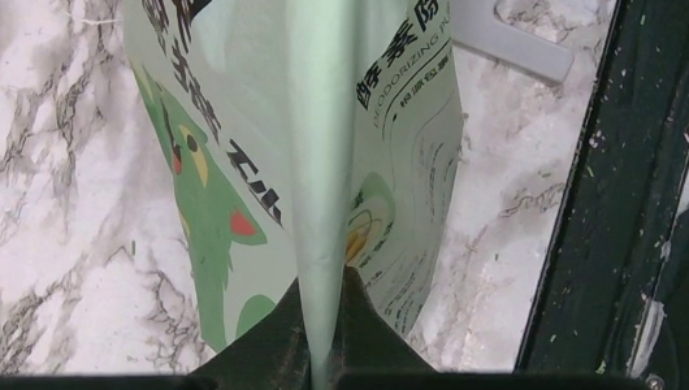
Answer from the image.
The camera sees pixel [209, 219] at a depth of 8.7 inches.
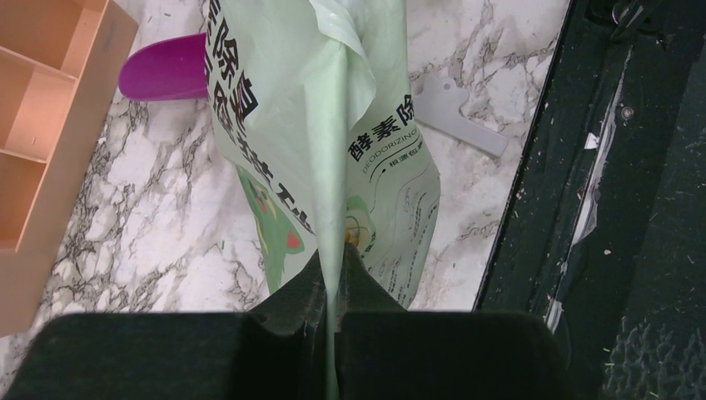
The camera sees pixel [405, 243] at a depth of 8.5 inches.
